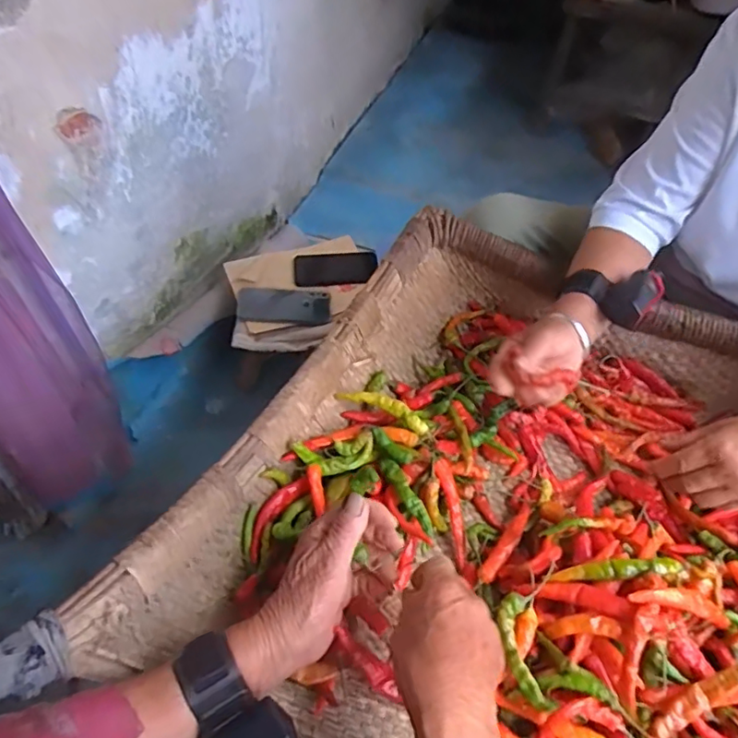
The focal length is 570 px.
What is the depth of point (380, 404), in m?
0.579
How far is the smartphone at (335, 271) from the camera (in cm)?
110.3
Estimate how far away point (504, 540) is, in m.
0.547
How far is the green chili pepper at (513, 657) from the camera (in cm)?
44.9
